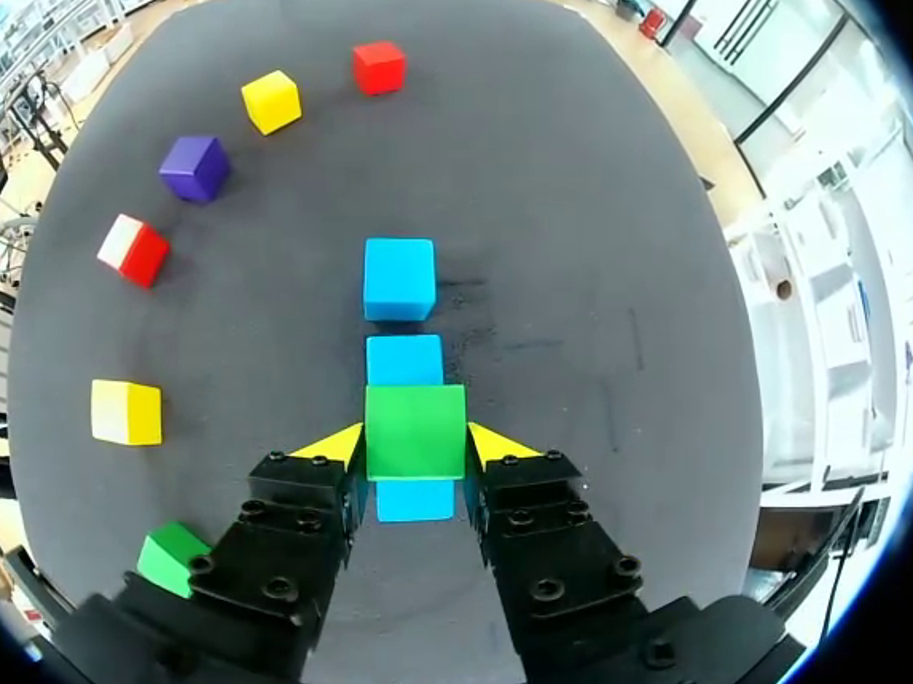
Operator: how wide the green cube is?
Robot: 3 centimetres
